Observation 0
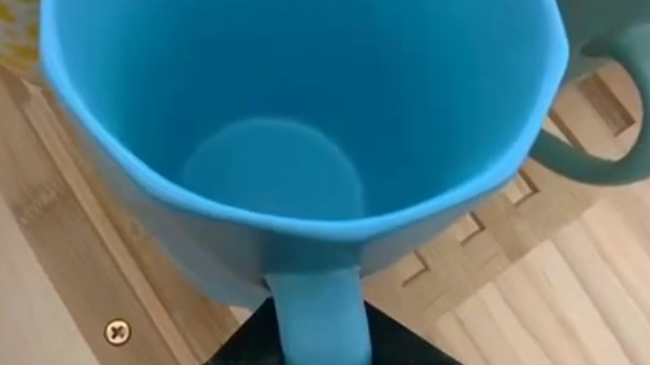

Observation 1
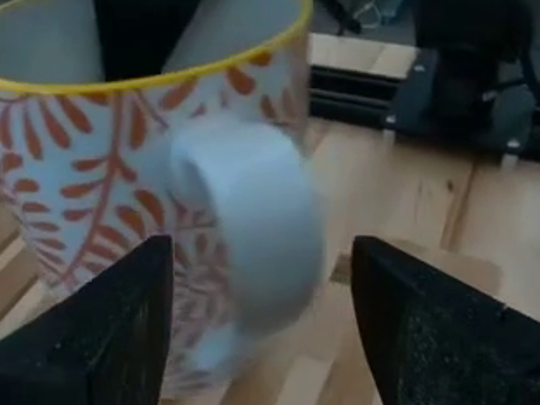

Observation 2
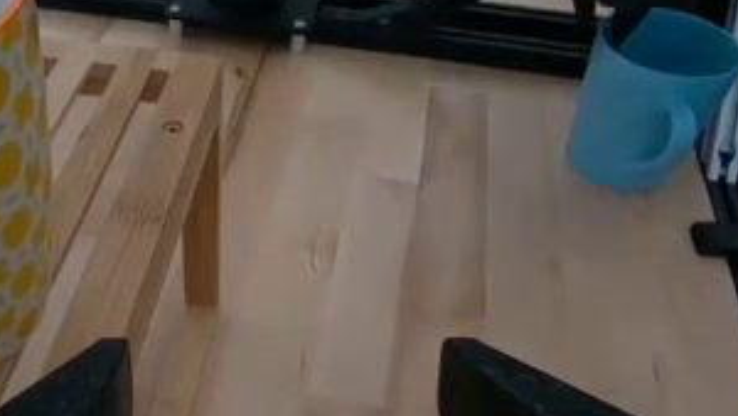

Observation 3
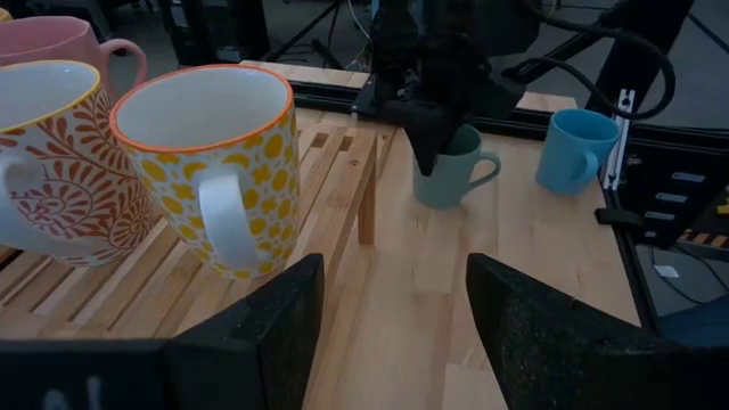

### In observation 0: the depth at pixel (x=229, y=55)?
133 mm

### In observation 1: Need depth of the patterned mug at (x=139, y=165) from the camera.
106 mm

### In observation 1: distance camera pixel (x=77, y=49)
157 mm

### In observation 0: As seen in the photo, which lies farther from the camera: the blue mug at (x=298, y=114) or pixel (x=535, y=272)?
Pixel (x=535, y=272)

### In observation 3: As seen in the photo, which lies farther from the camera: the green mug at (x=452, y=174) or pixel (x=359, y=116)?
Pixel (x=359, y=116)

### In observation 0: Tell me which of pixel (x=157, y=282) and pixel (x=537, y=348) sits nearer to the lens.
Pixel (x=157, y=282)

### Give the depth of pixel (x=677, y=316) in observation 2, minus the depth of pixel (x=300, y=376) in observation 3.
429 mm

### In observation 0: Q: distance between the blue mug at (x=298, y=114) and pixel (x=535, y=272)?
283 mm

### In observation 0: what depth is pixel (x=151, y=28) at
110 mm

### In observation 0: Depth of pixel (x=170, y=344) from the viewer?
164 mm

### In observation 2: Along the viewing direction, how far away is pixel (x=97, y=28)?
670 mm

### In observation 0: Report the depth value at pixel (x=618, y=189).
409 mm

